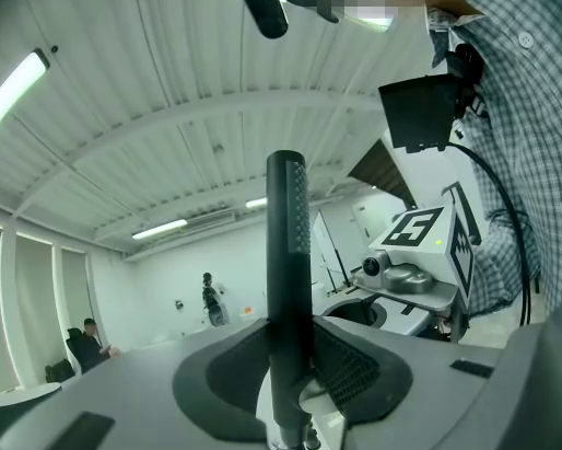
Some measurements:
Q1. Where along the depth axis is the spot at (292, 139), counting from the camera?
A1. approximately 250.5 centimetres

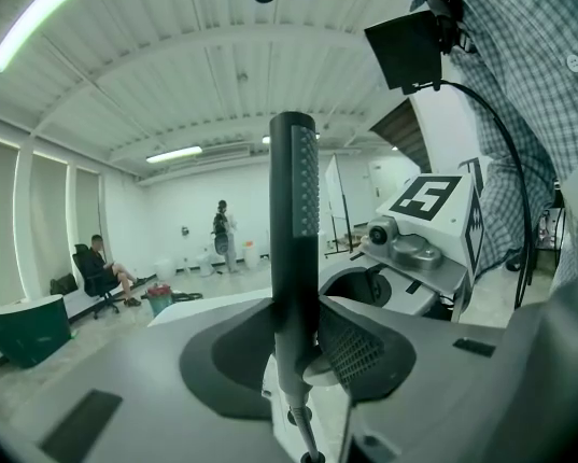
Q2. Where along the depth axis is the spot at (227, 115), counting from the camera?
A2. approximately 237.3 centimetres

